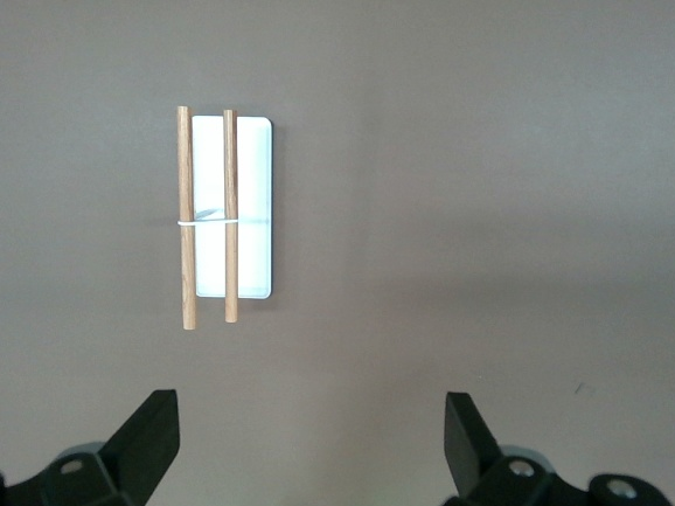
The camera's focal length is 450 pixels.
(1) Say the depth of the surface at (68,270).
Solution: Roughly 62.3 cm.
(2) Distance of the surface at (579,50) from the lens?
Solution: Roughly 56.8 cm.
(3) From the viewpoint of this shot, is the surface at (43,47) under 100 cm away?
Solution: Yes.
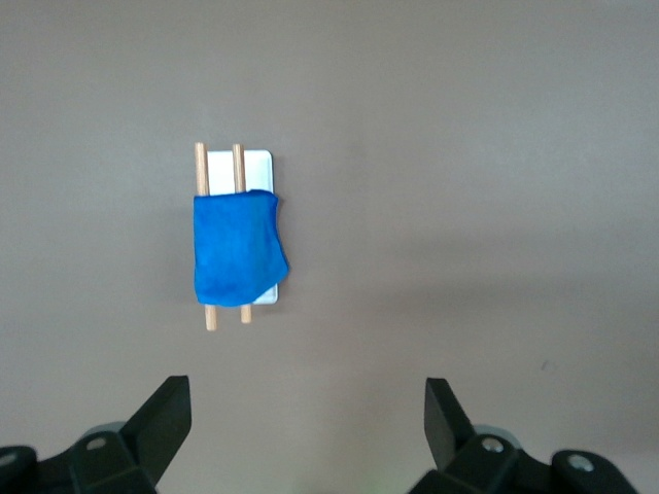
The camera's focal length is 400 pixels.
(4) Say the depth of the surface at (587,315).
Solution: Roughly 65.7 cm.
(5) Distance of the surface at (170,91) from the lens?
Solution: Roughly 60.9 cm.
(6) From the viewpoint of this shot, is the surface at (414,207) under 30 cm away?
Solution: No.
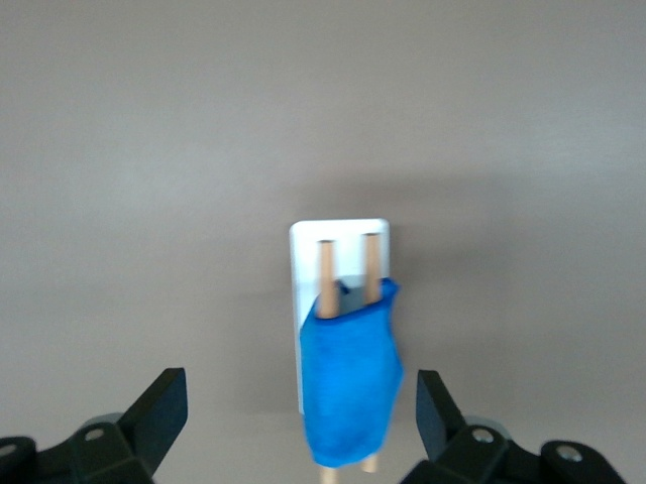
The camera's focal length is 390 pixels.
(7) Say the depth of the surface at (109,23).
Solution: Roughly 40.8 cm.
(8) Distance of the surface at (465,414) from the lens?
Solution: Roughly 48.3 cm.
(9) From the viewpoint of this shot, is the surface at (451,113) under 62 cm away?
Solution: Yes.
